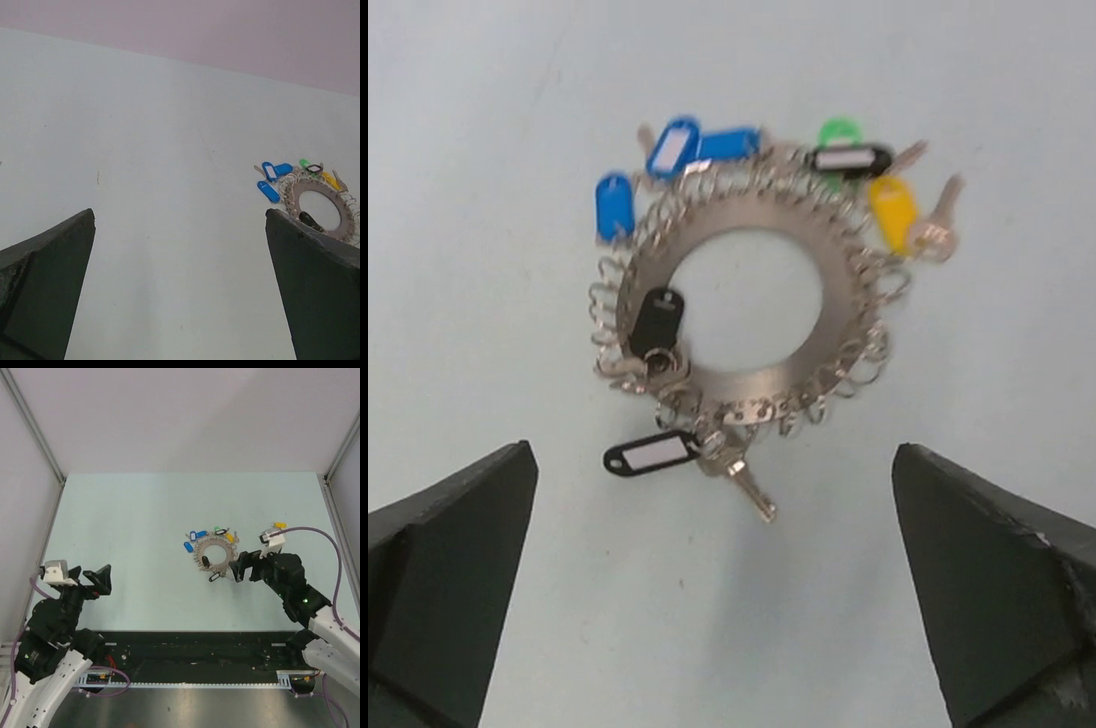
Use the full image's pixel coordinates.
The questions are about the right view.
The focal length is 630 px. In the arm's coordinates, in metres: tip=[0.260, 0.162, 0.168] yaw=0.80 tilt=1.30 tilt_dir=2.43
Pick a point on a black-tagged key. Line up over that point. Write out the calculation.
Black-tagged key: pixel (652, 456)
Where the gripper would land: (791, 553)
Error right in the picture ~ -0.066 m
Error up in the picture ~ 0.050 m
Picture right, in the arm's axes = (cos(yaw), sin(yaw)) = (cos(0.80), sin(0.80)) = (0.697, 0.717)
Picture up, in the arm's axes = (-sin(yaw), cos(yaw)) = (-0.717, 0.697)
Move = error right * picture right + error up * picture up = -0.066 * (0.697, 0.717) + 0.050 * (-0.717, 0.697) = (-0.082, -0.012) m
Goal = tip + move = (0.260, 0.162) + (-0.082, -0.012) = (0.178, 0.150) m
Length of the move = sqrt((-0.082)**2 + (-0.012)**2) = 0.083 m
Lined up before moving (within 0.02 m)? 0.083 >= 0.02, so no
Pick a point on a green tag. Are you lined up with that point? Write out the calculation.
Green tag: pixel (839, 132)
Where the gripper would land: (791, 553)
Error right in the picture ~ 0.042 m
Error up in the picture ~ 0.241 m
Picture right, in the arm's axes = (cos(yaw), sin(yaw)) = (cos(0.80), sin(0.80)) = (0.697, 0.717)
Picture up, in the arm's axes = (-sin(yaw), cos(yaw)) = (-0.717, 0.697)
Move = error right * picture right + error up * picture up = 0.042 * (0.697, 0.717) + 0.241 * (-0.717, 0.697) = (-0.144, 0.198) m
Goal = tip + move = (0.260, 0.162) + (-0.144, 0.198) = (0.116, 0.360) m
Length of the move = sqrt((-0.144)**2 + 0.198**2) = 0.245 m
Lined up (within 0.02 m)? 0.245 >= 0.02, so no
